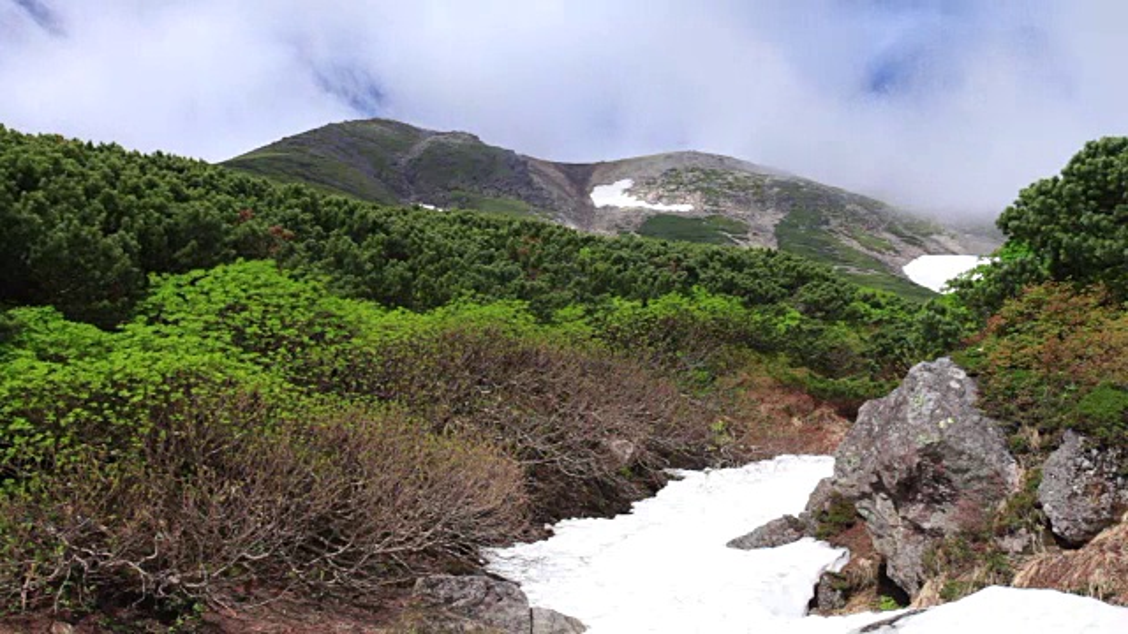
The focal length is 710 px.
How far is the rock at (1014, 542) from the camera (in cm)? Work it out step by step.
Edge pixels: (995, 541), (1038, 541)
Real size ~ 37.3 cm
Apparent size = 1038 - 995 = 43 px
Depth = focal length * real size / apparent size = 710 * 37.3 / 43 = 615.9 cm
